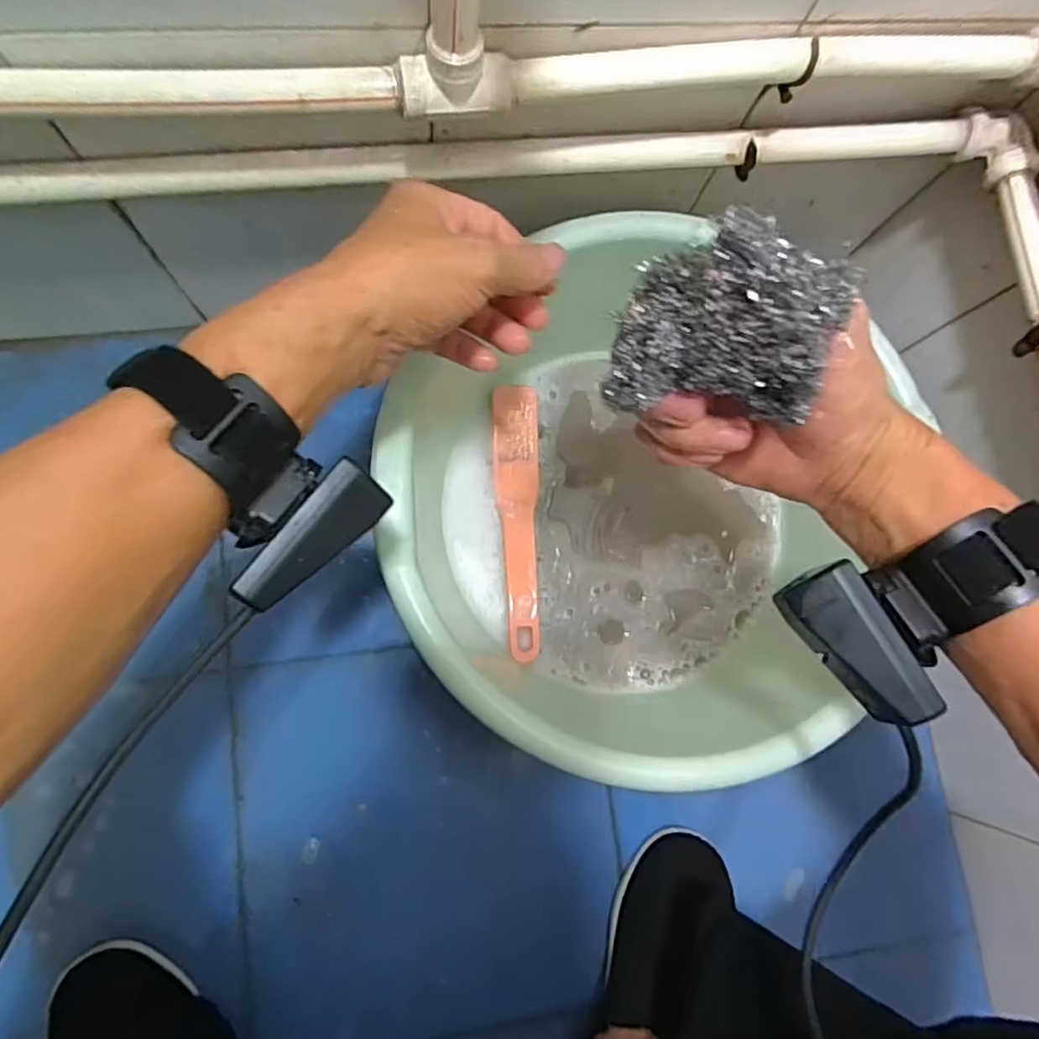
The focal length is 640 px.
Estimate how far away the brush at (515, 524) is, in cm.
52.8
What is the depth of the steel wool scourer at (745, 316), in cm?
22.5
